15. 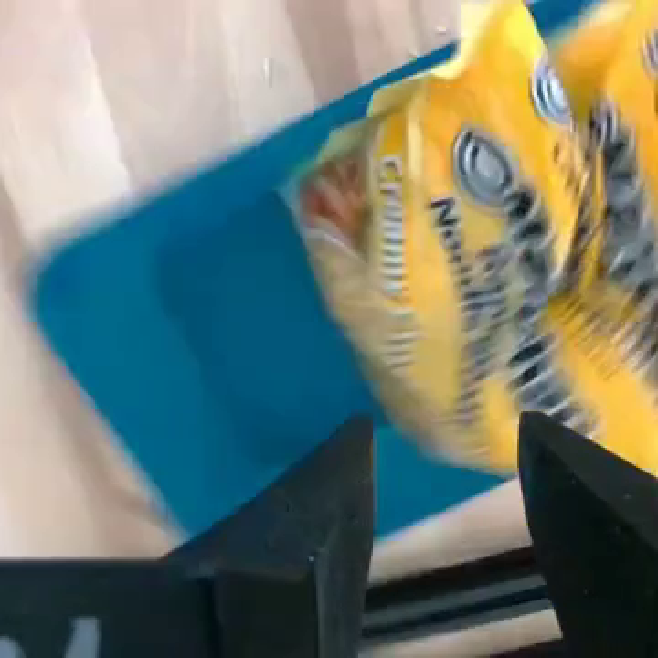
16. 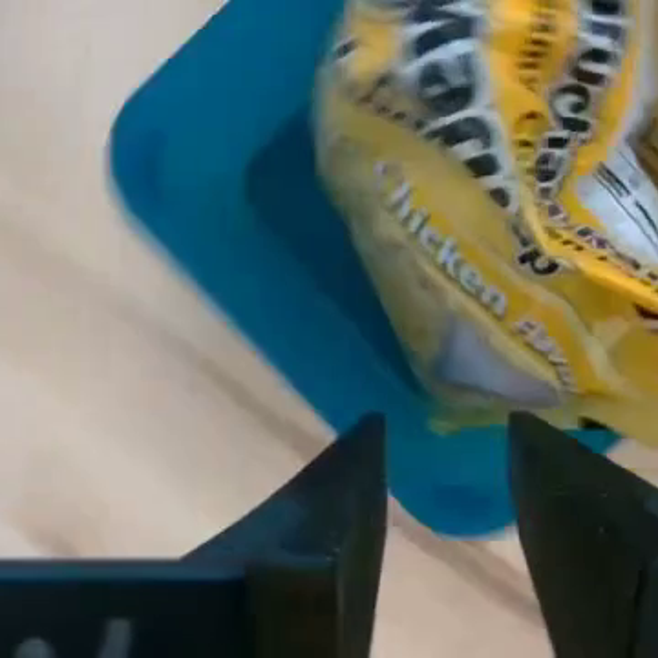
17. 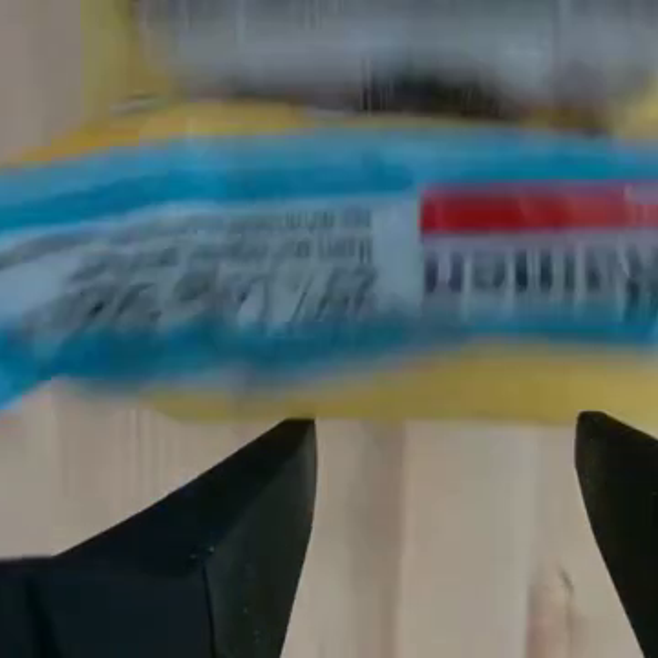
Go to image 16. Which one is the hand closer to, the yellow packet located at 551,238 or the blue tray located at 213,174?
The yellow packet.

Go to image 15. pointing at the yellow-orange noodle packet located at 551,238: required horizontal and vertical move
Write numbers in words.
Right three centimetres and up three centimetres.

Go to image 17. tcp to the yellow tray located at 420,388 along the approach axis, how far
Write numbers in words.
Six centimetres.

